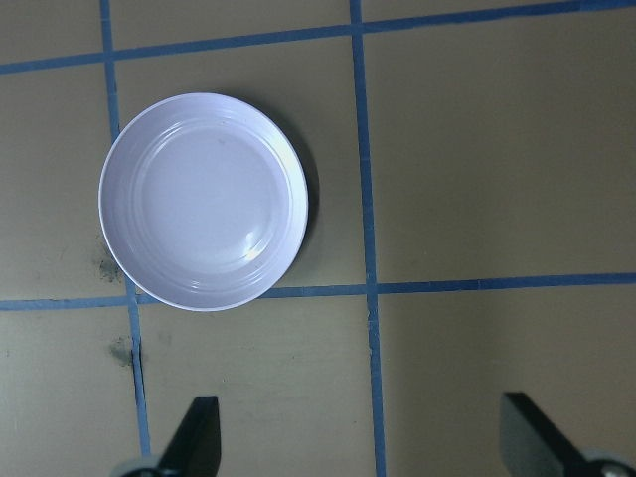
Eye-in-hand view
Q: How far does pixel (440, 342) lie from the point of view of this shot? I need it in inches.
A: 16.9 in
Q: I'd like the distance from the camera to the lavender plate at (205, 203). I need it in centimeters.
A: 44.1 cm
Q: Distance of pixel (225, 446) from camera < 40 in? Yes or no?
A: Yes
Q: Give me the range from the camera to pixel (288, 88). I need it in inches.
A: 16.8 in
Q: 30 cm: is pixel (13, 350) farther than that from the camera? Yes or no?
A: Yes
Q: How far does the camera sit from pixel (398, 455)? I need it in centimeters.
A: 44.3 cm
